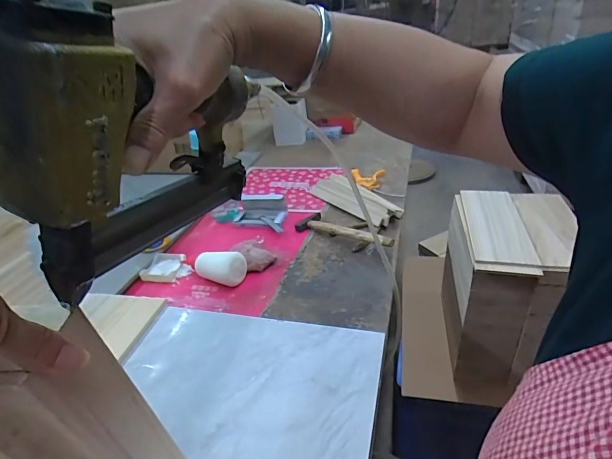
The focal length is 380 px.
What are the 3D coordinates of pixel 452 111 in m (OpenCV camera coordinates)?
(0.116, -0.094, 0.301)

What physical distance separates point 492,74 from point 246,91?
193 millimetres

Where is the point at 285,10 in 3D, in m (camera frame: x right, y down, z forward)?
(-0.014, -0.147, 0.255)

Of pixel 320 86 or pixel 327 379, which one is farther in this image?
pixel 327 379

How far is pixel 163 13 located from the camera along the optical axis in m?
0.22

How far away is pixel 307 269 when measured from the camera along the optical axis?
0.75 meters

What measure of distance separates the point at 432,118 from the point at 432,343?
79.3 cm

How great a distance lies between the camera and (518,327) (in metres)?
0.69

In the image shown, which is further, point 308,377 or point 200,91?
point 308,377

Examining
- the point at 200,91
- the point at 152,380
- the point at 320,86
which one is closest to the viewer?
the point at 200,91

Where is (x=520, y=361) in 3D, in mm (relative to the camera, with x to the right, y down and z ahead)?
(416, 257, 737)

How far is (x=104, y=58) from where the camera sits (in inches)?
6.84

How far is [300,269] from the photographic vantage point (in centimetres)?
75.1

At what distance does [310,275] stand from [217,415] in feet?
1.03

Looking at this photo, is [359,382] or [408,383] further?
[408,383]

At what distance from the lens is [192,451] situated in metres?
0.45

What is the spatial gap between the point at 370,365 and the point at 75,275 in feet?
1.33

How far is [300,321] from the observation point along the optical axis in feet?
2.02

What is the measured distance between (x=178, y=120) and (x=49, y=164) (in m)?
0.07

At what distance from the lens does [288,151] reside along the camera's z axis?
1.42 m

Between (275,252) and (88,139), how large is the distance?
2.075ft

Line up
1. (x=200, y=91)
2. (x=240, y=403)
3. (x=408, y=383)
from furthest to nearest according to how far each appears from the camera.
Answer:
(x=408, y=383) → (x=240, y=403) → (x=200, y=91)

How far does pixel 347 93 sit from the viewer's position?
11.55 inches
